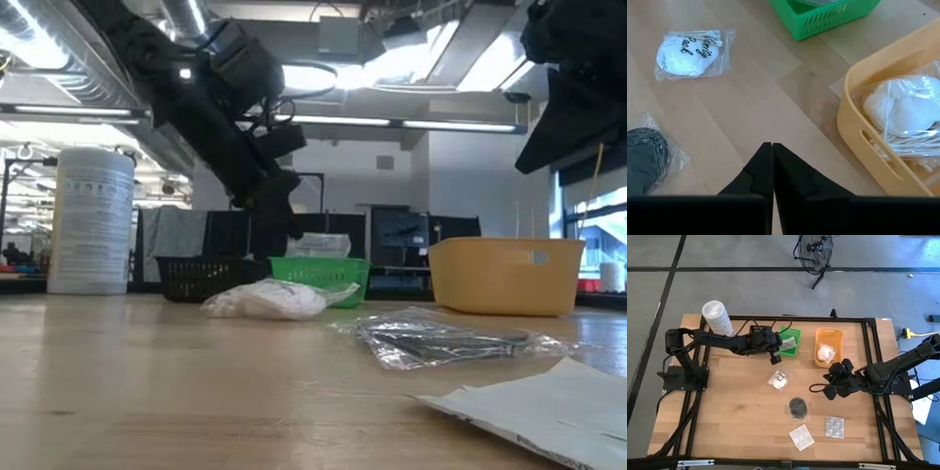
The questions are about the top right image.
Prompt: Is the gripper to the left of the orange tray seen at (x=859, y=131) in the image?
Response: yes

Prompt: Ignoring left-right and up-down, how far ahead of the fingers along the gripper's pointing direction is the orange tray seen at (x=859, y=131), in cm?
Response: 7.3 cm

